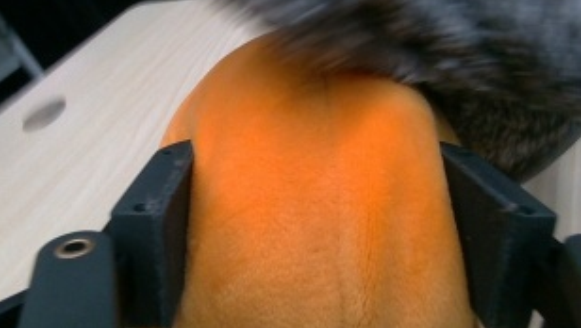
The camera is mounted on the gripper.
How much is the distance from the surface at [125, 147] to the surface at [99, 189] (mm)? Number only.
44
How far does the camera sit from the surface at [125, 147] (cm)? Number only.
33.8
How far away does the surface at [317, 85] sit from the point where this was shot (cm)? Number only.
8.8
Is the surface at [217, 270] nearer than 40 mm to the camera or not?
Nope.
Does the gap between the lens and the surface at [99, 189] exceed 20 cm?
Yep.
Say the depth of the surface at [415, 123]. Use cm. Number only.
8.4
